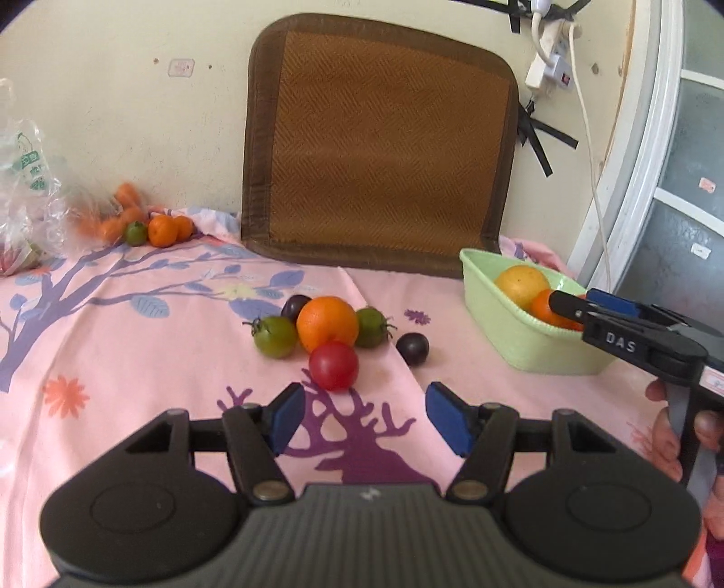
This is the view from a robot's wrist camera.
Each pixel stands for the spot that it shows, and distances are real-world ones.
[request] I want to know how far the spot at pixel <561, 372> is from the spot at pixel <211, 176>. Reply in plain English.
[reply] Looks like 453 mm.
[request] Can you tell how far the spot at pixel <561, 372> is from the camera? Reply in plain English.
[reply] The camera is 264 mm from the spot at pixel <561, 372>.
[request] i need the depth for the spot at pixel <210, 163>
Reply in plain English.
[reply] Depth: 366 mm.
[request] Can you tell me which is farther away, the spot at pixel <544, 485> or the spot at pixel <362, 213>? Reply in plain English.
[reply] The spot at pixel <362, 213> sits farther back.
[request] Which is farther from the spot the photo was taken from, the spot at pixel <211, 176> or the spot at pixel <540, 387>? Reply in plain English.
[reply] The spot at pixel <211, 176> lies farther out.
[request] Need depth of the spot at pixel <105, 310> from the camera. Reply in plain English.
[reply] Depth: 196 mm.
